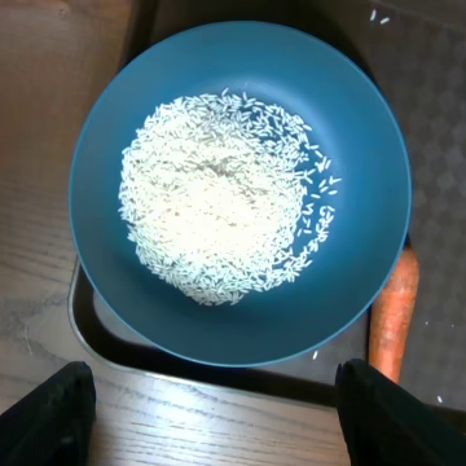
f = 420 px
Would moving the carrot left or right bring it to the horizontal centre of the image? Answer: left
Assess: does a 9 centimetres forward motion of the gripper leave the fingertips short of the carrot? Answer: yes
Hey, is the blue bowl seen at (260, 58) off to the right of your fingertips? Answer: yes
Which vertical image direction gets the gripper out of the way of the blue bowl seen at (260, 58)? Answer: down
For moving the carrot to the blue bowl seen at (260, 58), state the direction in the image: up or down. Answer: up
